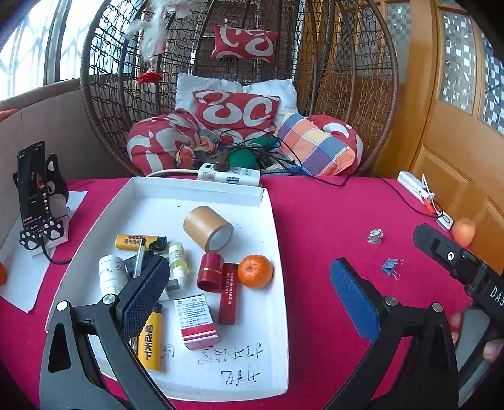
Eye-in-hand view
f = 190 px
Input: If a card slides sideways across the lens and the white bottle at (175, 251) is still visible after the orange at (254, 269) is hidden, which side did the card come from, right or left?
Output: right
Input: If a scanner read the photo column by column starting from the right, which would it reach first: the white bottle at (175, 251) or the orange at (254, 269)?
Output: the orange
